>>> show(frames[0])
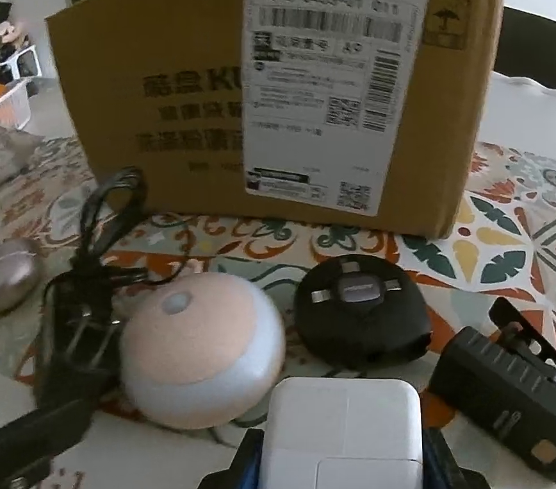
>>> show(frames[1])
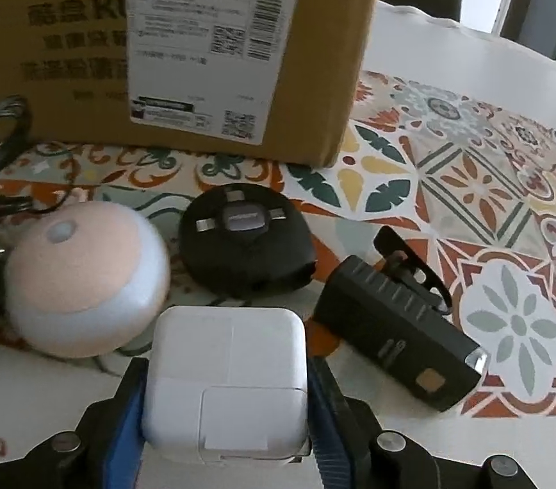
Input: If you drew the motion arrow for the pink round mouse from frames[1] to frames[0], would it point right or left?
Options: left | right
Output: right
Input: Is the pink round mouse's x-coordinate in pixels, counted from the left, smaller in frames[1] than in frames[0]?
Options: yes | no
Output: yes
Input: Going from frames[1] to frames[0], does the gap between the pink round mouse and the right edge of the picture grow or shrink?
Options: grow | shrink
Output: shrink
